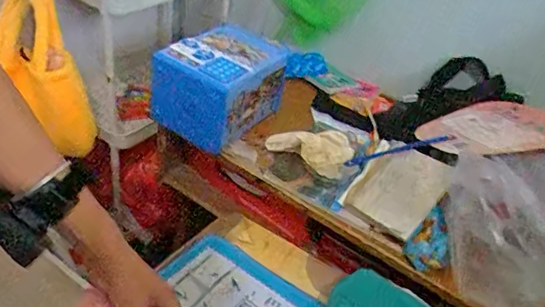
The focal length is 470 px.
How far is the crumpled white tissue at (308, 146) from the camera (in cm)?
72.2
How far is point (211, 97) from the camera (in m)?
0.72
